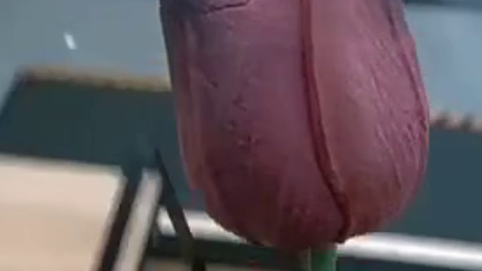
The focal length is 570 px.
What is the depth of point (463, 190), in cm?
49.7
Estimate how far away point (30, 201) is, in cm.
32.1
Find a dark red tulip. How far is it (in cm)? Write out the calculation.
Pixel: (296, 71)
Opposite edges: (173, 88), (415, 52)
Size in the image = sqrt((415 - 173)^2 + (88 - 52)^2) = 245 px
Real size: about 3.4 cm
Depth = focal length * real size / size in the image = 570 * 3.4 / 245 = 7.9 cm
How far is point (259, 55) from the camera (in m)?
0.072
